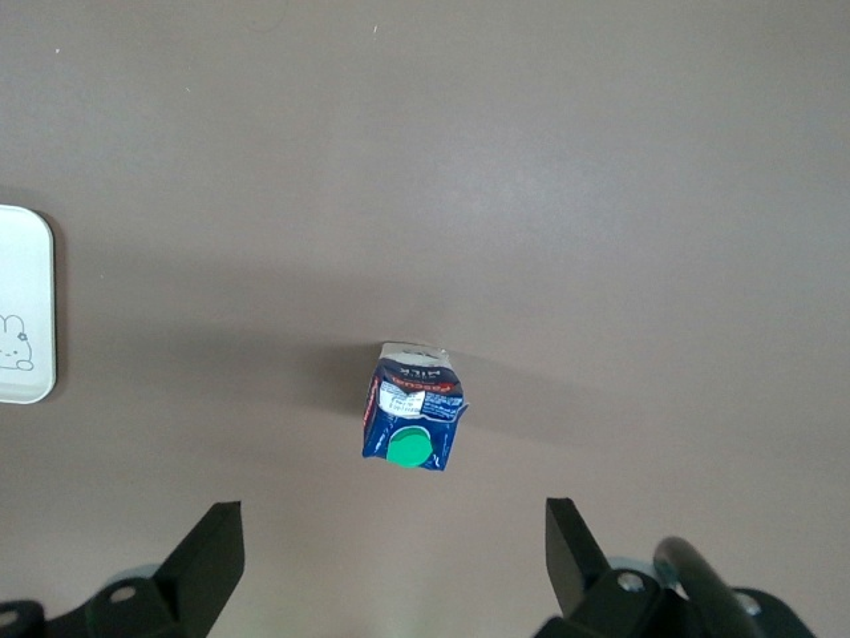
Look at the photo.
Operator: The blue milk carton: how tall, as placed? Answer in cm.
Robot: 20.5 cm
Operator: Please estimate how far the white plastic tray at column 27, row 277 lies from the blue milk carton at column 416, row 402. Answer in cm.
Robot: 47.3 cm
